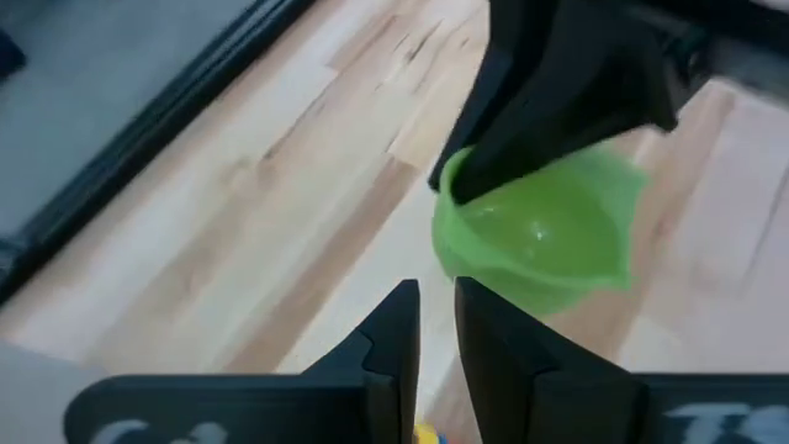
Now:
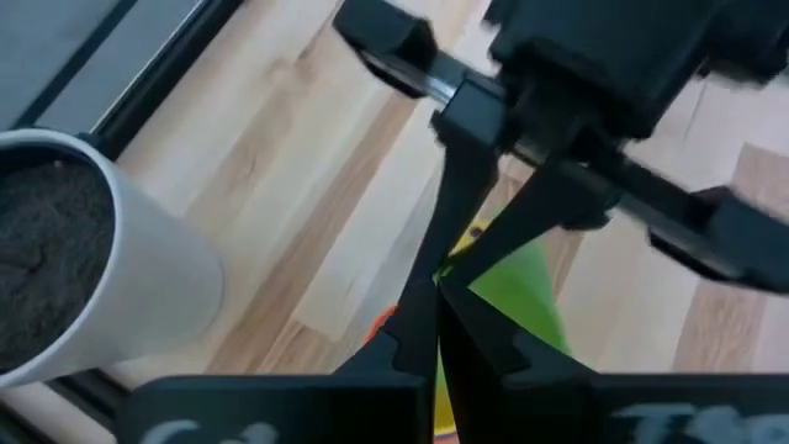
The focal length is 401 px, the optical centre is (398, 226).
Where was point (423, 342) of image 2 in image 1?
on the gripper
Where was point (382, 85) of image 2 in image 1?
[350, 195]
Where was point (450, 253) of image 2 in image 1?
moved
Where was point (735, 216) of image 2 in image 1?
moved
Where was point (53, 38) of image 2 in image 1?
[30, 131]
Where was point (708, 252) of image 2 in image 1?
moved
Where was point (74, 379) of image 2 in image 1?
out of view
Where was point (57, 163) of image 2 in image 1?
out of view
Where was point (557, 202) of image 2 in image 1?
moved
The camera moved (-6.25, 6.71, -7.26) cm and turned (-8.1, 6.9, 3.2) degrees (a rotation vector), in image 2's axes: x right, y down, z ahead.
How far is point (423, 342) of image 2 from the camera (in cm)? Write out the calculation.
Same point in image 1: it moves with the camera, so can't triangulate
Depth by eye: about 6.9 cm
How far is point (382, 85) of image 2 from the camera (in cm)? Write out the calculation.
Same point in image 1: (350, 195)
Lens distortion: small
Corrected for the turn = (350, 195) rotated by (8.1, -6.9, -3.2) degrees = (295, 140)
Parallax in x = 295 - 382 = -87 px
Pixels from centre = 295 - 398 = -103 px
Depth = (focal length * move right - pixels from centre * move ahead) / parallax = (401 * (-6.25) - (-103) * (-7.26)) / (-87) = (-2506.25 - 747.78) / (-87) = -3254.03 / (-87) = 37.4 cm
